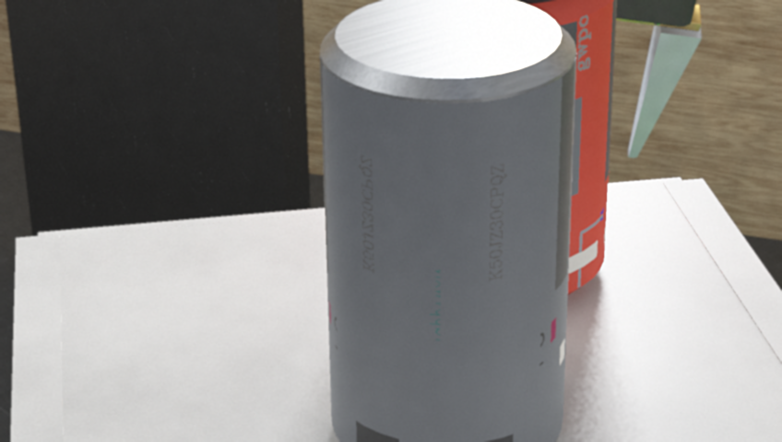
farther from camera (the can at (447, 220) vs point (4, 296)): point (4, 296)
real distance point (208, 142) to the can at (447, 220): 2.26 m
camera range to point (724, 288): 0.61 m
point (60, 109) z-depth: 3.03 m
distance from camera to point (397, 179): 0.47 m
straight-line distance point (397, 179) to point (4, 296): 2.78 m
